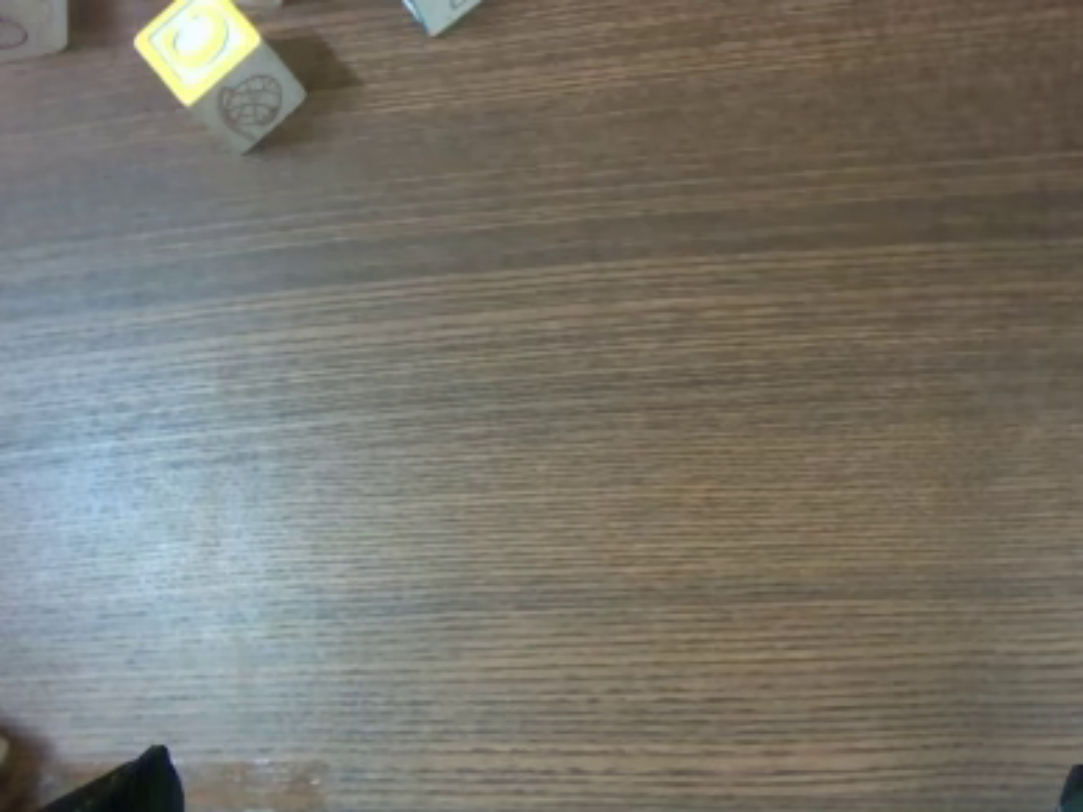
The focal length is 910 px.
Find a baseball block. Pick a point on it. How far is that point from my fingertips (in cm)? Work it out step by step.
Where the fingertips would meet: at (614, 810), depth ≈ 9.5 cm
Baseball block: at (213, 59), depth ≈ 25.8 cm
Ahead = object depth − fingertip depth = 25.8 − 9.5 = 16.3 cm
Right of the fingertips ≈ -11.5 cm
Down from the fingertips ≈ -15.5 cm
Total distance = √(ahead² + right² + down²) = √(16.3² + (-11.5)² + (-15.5)²) = 25.3 cm
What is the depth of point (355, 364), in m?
0.273
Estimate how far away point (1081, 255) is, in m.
0.252
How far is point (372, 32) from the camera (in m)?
0.287
